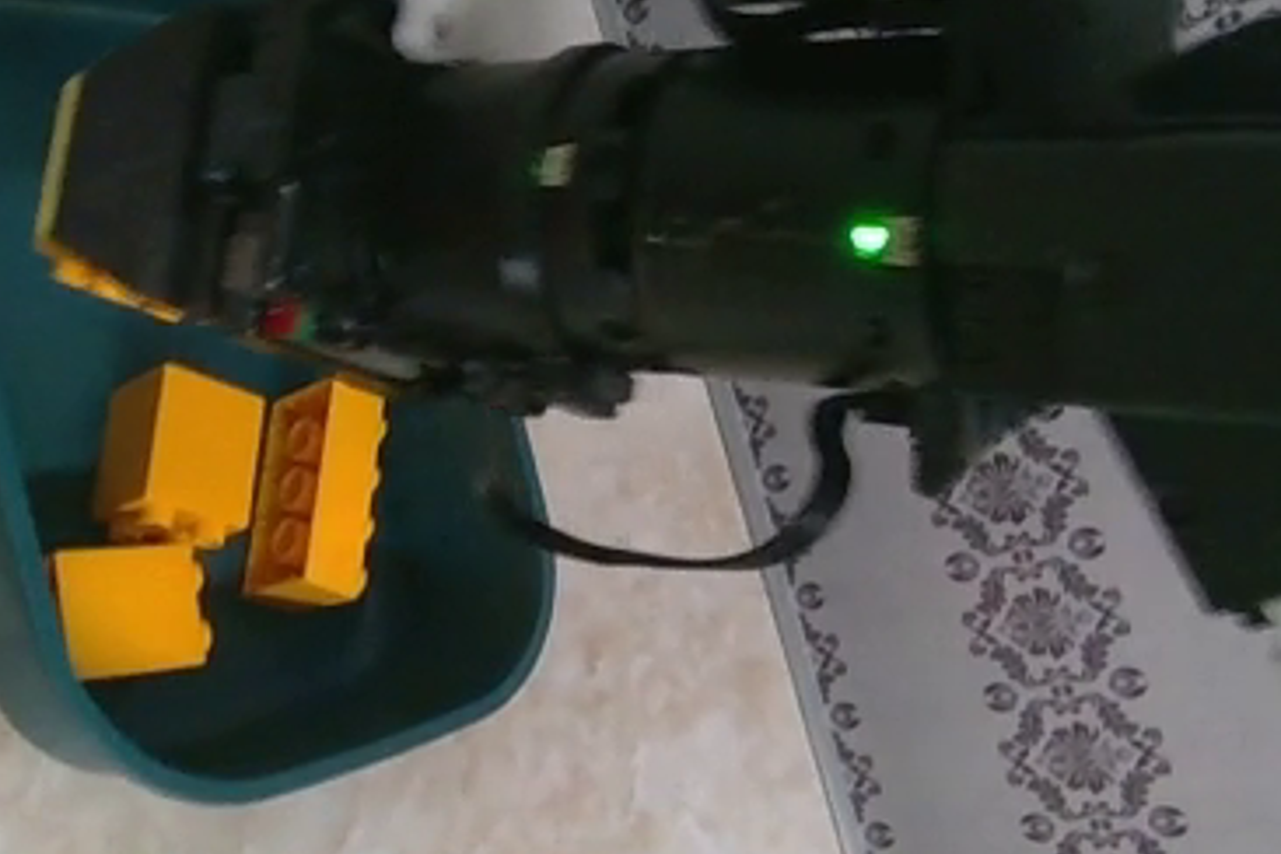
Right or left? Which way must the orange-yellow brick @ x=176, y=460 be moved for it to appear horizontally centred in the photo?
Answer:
right
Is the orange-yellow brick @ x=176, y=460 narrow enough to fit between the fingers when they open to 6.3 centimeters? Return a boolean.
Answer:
true
